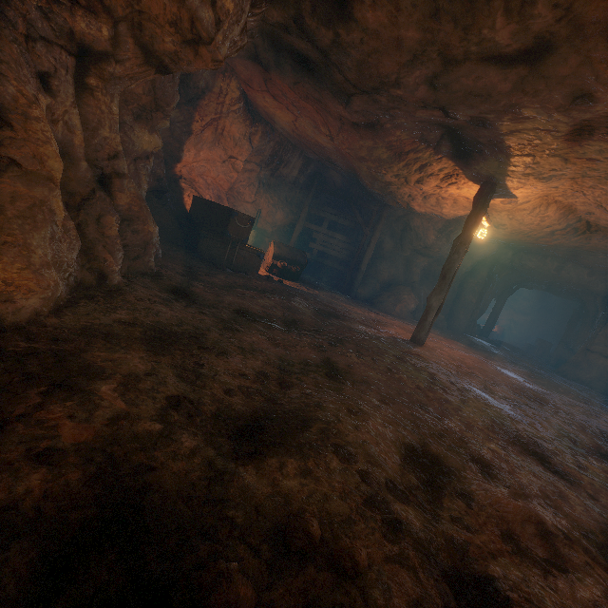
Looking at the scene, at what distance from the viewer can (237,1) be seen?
12.7ft

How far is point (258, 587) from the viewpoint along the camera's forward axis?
1258 mm

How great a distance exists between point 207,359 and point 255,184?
1202 cm

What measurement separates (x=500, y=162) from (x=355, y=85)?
4.03m

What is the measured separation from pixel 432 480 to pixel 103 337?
314cm

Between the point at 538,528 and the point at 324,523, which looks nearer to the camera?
the point at 324,523

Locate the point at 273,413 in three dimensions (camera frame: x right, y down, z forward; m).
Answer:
(-0.27, 0.94, 2.62)

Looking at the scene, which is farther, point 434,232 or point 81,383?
point 434,232

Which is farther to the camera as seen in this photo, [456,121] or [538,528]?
[456,121]

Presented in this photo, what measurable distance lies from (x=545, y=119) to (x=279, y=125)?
8.81 metres

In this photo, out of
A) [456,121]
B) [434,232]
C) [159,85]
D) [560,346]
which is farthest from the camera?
[560,346]

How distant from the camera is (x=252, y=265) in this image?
387 inches

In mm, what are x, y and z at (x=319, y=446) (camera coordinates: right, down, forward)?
(115, 1052, 2236)

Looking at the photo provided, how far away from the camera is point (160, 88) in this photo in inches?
216

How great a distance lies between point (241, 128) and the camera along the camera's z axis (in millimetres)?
10922

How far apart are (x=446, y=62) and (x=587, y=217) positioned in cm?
808

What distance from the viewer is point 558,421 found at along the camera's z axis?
19.6ft

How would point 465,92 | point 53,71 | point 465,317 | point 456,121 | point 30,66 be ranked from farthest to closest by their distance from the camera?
1. point 465,317
2. point 456,121
3. point 465,92
4. point 53,71
5. point 30,66

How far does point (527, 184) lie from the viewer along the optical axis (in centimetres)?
771

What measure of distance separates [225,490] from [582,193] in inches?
424

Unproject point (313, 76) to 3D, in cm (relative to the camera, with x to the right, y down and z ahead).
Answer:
(21, -475, 635)

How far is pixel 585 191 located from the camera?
786 centimetres

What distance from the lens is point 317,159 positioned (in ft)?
42.5
